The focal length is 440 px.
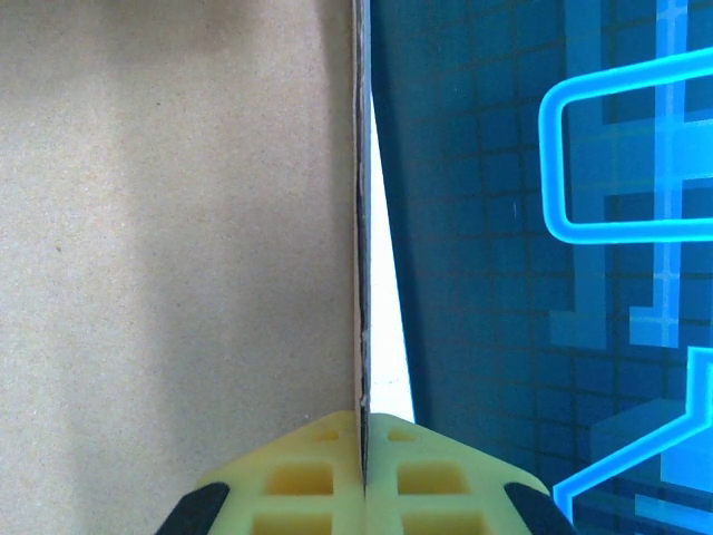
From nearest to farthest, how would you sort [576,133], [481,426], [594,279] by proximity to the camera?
[576,133] < [594,279] < [481,426]

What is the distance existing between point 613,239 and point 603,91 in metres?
0.115

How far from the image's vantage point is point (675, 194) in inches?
12.71

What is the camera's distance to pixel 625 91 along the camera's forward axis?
0.322 metres

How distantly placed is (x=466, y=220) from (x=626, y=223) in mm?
132

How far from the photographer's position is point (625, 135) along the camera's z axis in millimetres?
329

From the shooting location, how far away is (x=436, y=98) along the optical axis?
0.398 meters

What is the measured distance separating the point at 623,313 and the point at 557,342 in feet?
0.201

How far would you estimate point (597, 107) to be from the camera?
33.4 centimetres

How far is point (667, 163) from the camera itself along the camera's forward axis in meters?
0.320

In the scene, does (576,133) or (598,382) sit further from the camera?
(598,382)

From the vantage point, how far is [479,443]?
47.7 cm

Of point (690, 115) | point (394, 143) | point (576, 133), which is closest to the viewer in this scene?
point (690, 115)

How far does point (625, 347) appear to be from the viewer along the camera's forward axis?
0.370 meters

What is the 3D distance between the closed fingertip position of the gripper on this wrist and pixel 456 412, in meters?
0.420

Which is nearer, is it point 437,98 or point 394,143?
point 437,98

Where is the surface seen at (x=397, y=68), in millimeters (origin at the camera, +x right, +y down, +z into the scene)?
(37, -192, 409)

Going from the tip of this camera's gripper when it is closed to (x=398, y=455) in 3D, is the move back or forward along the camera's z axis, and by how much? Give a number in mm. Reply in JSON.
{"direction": "back", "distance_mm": 18}

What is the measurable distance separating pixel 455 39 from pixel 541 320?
0.262 meters

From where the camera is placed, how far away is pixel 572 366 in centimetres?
39.9

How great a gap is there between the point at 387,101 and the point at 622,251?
24.9 cm

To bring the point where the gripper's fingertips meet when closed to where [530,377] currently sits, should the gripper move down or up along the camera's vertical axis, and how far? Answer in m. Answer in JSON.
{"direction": "down", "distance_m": 0.068}

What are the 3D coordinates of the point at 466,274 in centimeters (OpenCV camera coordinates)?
(10.7, 0.3, 43.1)

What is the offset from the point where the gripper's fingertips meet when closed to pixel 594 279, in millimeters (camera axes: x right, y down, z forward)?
(199, -28, 275)

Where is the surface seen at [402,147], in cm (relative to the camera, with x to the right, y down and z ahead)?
(4.4, -12.2, 43.0)

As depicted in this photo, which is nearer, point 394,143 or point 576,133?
point 576,133

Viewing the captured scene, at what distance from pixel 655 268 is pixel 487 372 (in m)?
0.181
